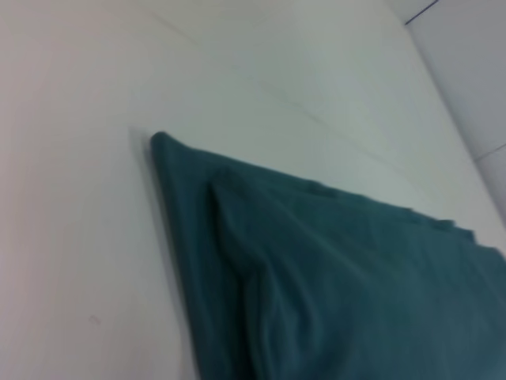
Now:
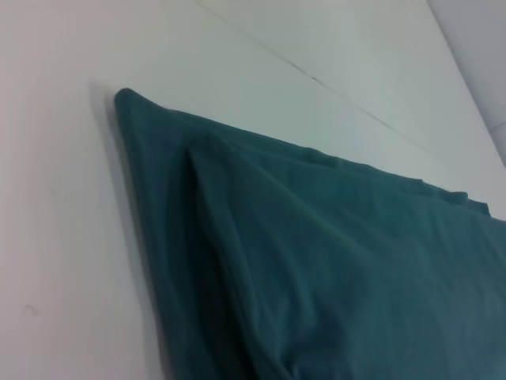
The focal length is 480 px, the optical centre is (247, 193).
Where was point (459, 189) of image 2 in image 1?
[447, 218]
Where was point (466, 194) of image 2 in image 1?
[453, 222]
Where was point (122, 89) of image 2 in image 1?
[157, 132]
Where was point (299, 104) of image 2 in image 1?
[301, 140]
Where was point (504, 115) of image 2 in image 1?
[487, 146]
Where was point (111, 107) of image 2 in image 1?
[148, 147]
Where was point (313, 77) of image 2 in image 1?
[313, 115]
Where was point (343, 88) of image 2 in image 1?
[339, 124]
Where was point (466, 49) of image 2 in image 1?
[450, 84]
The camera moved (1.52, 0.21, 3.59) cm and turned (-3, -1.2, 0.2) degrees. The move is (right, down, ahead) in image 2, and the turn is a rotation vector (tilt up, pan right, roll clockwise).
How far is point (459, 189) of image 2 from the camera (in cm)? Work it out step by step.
In image 1: (447, 218)
Lens distortion: small
Corrected for the turn = (447, 218) rotated by (3, 1.2, -0.2) degrees = (459, 192)
Parallax in y = 192 - 189 = 3 px, too small to triangulate
Estimated depth ≈ 59.4 cm
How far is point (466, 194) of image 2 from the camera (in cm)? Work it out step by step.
In image 1: (453, 222)
Lens distortion: small
Corrected for the turn = (453, 222) rotated by (3, 1.2, -0.2) degrees = (465, 196)
Parallax in y = 196 - 194 = 2 px, too small to triangulate
Estimated depth ≈ 54.0 cm
